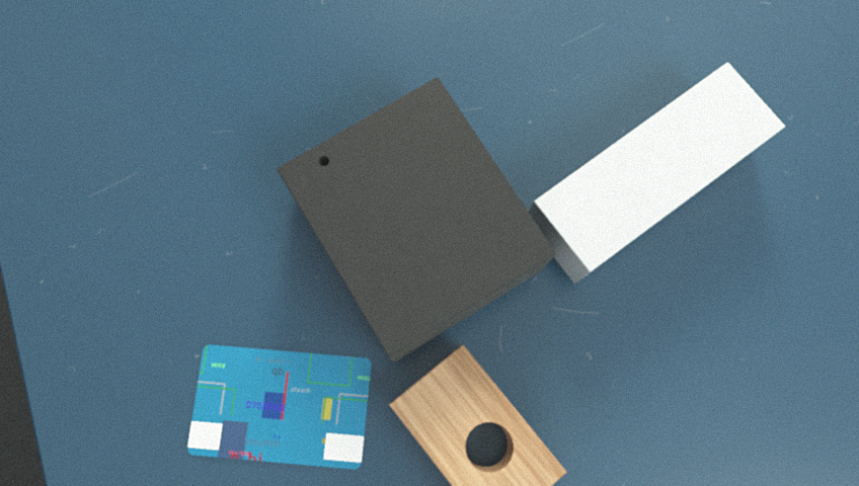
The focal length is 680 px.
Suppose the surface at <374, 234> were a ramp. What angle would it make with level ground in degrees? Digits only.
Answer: 0
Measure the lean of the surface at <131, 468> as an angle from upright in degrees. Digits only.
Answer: 90
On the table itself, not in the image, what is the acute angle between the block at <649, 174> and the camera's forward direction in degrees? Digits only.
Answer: 54
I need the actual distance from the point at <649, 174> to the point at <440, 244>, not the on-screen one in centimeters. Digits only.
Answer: 11
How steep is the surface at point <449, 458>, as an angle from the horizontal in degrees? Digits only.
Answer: 0
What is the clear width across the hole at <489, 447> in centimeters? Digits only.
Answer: 2
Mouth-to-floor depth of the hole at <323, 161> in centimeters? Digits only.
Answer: 1
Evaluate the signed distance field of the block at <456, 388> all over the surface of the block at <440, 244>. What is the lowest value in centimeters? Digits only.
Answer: 1
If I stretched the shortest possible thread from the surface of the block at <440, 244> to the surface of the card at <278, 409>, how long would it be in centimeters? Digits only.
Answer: 1
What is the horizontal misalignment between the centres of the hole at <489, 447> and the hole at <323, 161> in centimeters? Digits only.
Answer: 15
